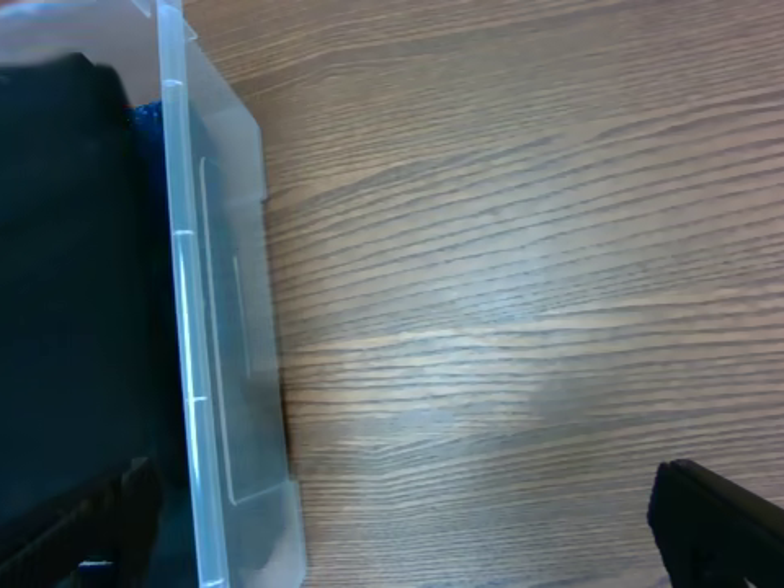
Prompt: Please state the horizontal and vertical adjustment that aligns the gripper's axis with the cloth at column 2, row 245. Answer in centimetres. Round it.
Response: Left: 22 centimetres / down: 2 centimetres

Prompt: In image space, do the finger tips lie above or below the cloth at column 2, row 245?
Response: Below

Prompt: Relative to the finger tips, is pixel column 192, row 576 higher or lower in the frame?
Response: Lower

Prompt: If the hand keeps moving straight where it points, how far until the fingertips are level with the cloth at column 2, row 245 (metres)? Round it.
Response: Around 0.19 metres

